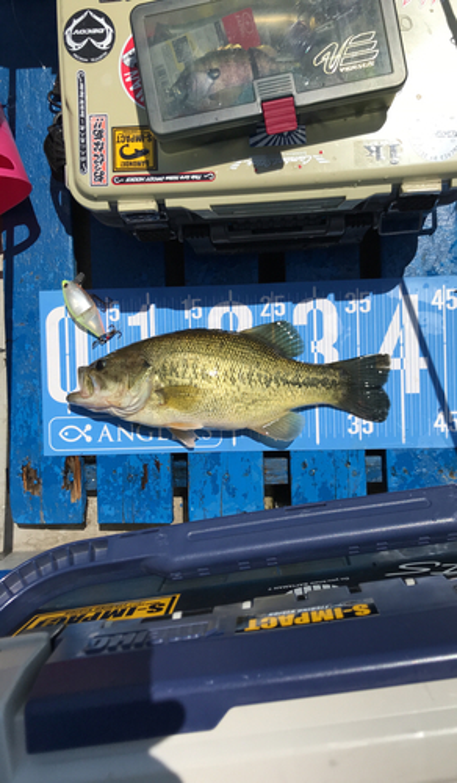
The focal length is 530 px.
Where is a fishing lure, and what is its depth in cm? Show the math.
Position in the image: (86, 310)
Opposite edges: (66, 281), (107, 342)
Size in the image = sqrt((107 - 66)^2 + (342 - 281)^2) = 73 px
Physical size: about 9.1 cm
Depth = focal length * physical size / size in the image = 530 * 9.1 / 73 = 66.1 cm
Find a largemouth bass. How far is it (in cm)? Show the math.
Position in the image: (227, 384)
Opposite edges: (80, 381), (384, 381)
Size in the image = 384 - 80 = 304 px
Physical size: about 35.4 cm
Depth = focal length * physical size / size in the image = 530 * 35.4 / 304 = 61.7 cm
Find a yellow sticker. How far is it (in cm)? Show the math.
Position in the image: (104, 613)
Opposite edges: (16, 631), (176, 603)
Size in the image = sqrt((176 - 16)^2 + (631 - 603)^2) = 162 px
Physical size: about 13.1 cm
Depth = focal length * physical size / size in the image = 530 * 13.1 / 162 = 42.9 cm
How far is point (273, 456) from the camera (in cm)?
67.4
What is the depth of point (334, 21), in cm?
44.8
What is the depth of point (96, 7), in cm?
48.9
